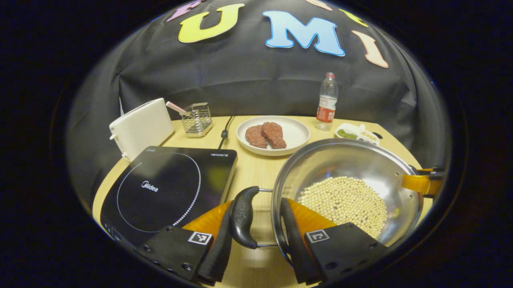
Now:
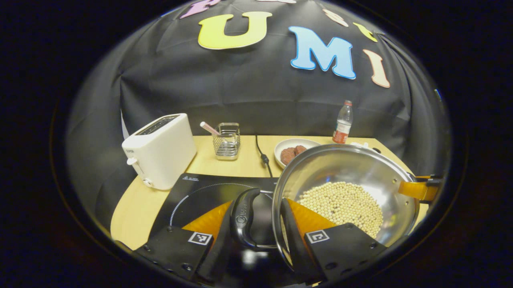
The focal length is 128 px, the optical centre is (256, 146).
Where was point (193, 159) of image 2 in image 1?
[168, 137]
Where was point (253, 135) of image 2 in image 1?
[230, 116]
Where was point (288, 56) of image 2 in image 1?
[263, 38]
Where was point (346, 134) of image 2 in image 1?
[331, 110]
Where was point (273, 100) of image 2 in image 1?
[249, 79]
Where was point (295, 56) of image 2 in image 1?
[271, 36]
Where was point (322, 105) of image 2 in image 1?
[305, 83]
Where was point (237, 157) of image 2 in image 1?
[204, 134]
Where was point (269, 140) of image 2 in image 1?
[243, 119]
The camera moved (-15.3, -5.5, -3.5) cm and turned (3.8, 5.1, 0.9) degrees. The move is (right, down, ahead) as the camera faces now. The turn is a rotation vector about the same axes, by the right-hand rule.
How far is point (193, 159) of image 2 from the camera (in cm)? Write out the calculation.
In image 1: (168, 137)
Lens distortion: too large to triangulate
Depth by eye ≈ 43.5 cm
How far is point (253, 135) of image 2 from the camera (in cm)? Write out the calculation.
In image 1: (230, 116)
Lens distortion: too large to triangulate
Depth by eye ≈ 61.3 cm
